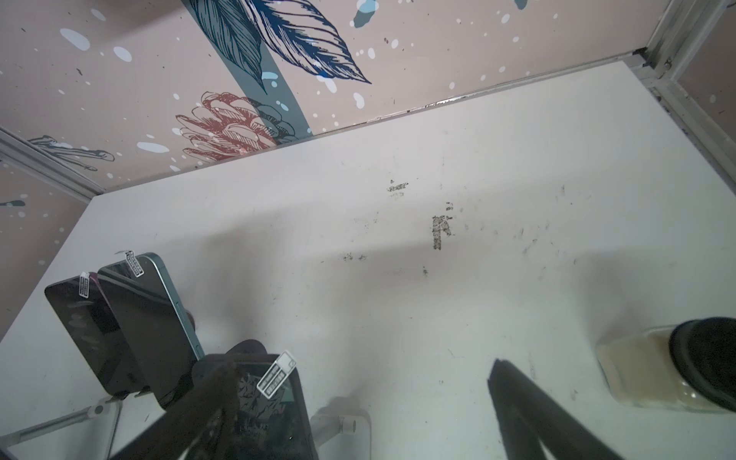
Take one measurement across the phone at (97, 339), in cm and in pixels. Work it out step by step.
True size ≈ 14.6 cm
Endpoints: (66, 280), (126, 394)
Size in the image = √((126 - 66)² + (394 - 280)²) = 129 px
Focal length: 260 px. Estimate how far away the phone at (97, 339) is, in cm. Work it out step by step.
Depth = focal length · true size / size in the image = 260 · 14.6 / 129 = 29.4 cm
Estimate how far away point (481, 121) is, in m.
0.394
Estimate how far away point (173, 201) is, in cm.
53.9
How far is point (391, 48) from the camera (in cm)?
40.9
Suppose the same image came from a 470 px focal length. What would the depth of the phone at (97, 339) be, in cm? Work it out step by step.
Depth = focal length · true size / size in the image = 470 · 14.6 / 129 = 53.2 cm
